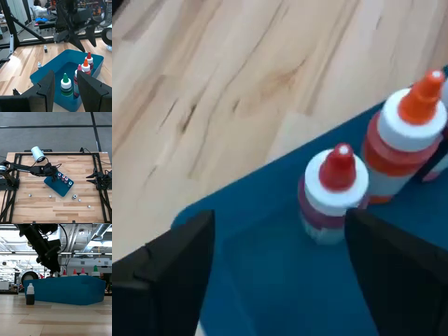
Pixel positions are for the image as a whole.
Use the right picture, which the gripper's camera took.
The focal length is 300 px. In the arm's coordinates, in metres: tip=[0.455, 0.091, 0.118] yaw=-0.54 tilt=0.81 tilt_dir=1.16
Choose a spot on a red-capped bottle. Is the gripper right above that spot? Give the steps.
Red-capped bottle: pixel (333, 191)
Spot straight below the gripper: (292, 269)
Error right in the picture ~ 0.021 m
Error up in the picture ~ 0.017 m
Picture right, in the arm's axes = (cos(yaw), sin(yaw)) = (cos(-0.54), sin(-0.54)) = (0.858, -0.514)
Picture up, in the arm's axes = (-sin(yaw), cos(yaw)) = (0.514, 0.858)
Move = error right * picture right + error up * picture up = 0.021 * (0.858, -0.514) + 0.017 * (0.514, 0.858) = (0.027, 0.004) m
Target = tip + move = (0.455, 0.091) + (0.027, 0.004) = (0.482, 0.095) m
Length of the move = sqrt(0.027**2 + 0.004**2) = 0.027 m
Lined up (within 0.02 m)? 0.027 >= 0.02, so no
